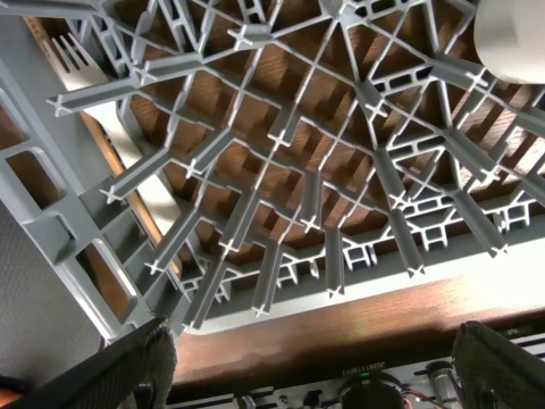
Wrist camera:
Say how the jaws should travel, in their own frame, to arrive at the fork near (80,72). 6.3 inches left; 2.0 inches up; 7.4 inches forward.
